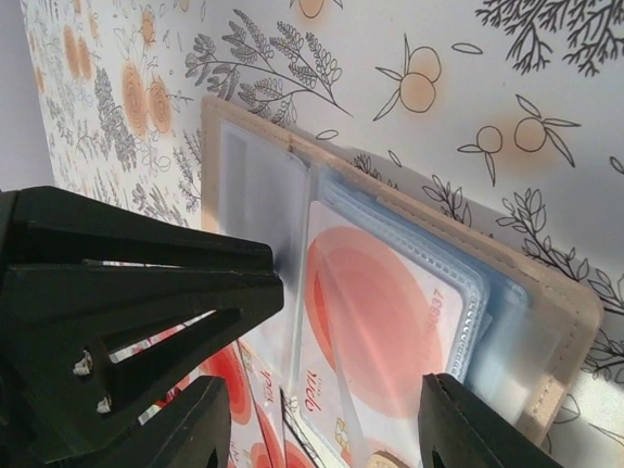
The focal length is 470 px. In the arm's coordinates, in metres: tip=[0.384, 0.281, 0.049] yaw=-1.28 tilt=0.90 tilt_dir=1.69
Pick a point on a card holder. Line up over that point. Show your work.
Card holder: pixel (289, 199)
Going straight down, the gripper lands at: (421, 352)
Error right in the picture ≈ -0.062 m
Error up in the picture ≈ 0.025 m
Picture right, in the arm's axes = (cos(yaw), sin(yaw)) = (cos(-1.28), sin(-1.28)) = (0.287, -0.958)
Picture up, in the arm's axes = (-sin(yaw), cos(yaw)) = (0.958, 0.287)
Move = error right × picture right + error up × picture up = -0.062 × (0.287, -0.958) + 0.025 × (0.958, 0.287) = (0.006, 0.067) m
Target = tip + move = (0.384, 0.281) + (0.006, 0.067) = (0.390, 0.348) m
Length of the move = √(0.006² + 0.067²) = 0.067 m
Lined up already (within 0.02 m)? 0.067 ≥ 0.02, so no
